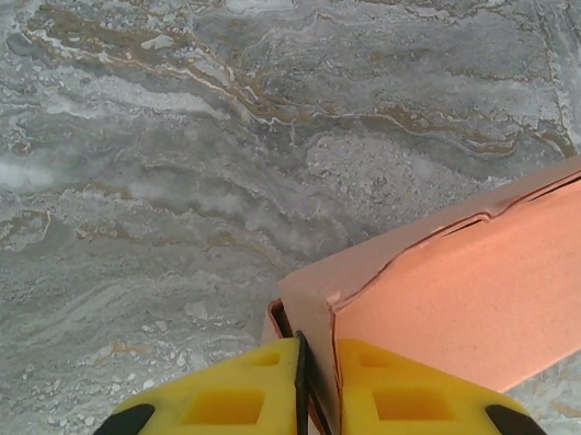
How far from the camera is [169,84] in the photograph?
0.737ft

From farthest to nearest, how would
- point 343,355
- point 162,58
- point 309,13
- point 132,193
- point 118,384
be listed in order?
point 309,13 > point 162,58 > point 132,193 > point 118,384 > point 343,355

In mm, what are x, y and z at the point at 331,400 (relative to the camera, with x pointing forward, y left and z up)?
(81, -8, -34)

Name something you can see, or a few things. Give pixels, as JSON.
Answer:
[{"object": "paper box", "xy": [494, 278]}]

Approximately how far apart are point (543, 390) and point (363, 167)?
0.142 metres

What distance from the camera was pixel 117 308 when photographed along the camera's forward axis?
0.191 meters

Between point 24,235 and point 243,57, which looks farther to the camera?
point 243,57

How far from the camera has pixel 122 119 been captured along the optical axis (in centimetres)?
21.6

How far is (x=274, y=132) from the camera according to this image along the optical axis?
0.225 metres

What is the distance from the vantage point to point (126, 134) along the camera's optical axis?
214 mm

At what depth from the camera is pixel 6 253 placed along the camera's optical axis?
19.1cm

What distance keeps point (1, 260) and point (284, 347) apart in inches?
6.37

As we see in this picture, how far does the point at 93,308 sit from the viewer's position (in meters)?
0.189

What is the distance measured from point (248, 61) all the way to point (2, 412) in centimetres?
19.4

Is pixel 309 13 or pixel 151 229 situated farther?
pixel 309 13

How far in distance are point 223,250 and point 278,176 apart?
46mm

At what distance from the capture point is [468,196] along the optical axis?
230 mm

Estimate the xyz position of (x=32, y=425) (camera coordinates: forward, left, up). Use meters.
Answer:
(0.175, 0.100, -0.081)
